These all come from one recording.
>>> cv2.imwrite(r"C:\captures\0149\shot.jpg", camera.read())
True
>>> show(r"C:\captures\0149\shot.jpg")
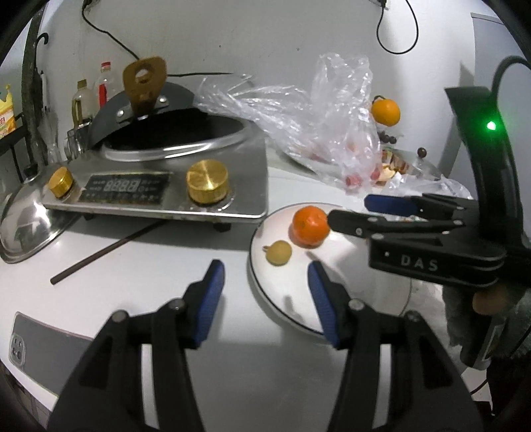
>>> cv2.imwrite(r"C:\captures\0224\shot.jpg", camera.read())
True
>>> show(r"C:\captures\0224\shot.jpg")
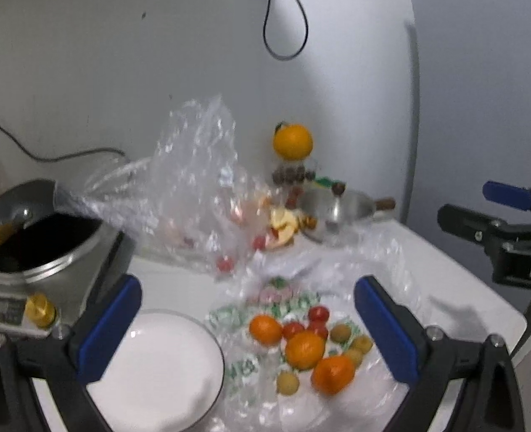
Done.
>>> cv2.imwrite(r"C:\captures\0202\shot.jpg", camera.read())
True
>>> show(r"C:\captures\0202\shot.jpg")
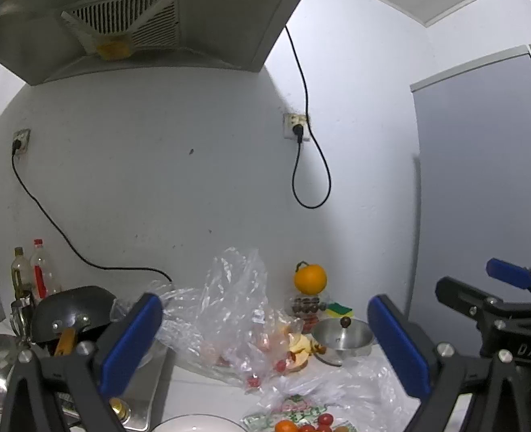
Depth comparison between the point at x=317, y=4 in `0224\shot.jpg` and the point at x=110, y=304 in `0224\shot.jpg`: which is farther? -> The point at x=317, y=4 in `0224\shot.jpg` lies farther out.
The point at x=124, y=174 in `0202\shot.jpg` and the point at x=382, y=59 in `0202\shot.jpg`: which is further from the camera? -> The point at x=382, y=59 in `0202\shot.jpg`, by depth.
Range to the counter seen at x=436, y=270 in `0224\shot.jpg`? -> Roughly 15.4 inches from the viewpoint.
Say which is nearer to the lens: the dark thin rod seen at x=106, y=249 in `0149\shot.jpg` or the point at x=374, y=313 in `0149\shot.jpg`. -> The point at x=374, y=313 in `0149\shot.jpg` is nearer the lens.
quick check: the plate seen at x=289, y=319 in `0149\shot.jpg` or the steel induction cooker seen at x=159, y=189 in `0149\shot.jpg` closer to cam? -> The plate is the nearer one.
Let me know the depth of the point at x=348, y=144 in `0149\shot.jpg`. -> About 13.3 inches from the camera.
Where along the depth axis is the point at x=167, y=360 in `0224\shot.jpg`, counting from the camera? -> About 10.0 inches from the camera.
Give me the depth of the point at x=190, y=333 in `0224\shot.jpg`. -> The depth is 11.0 inches.
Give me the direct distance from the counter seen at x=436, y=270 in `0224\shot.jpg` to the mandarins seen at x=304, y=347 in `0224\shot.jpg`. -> I'd say 12.3 inches.
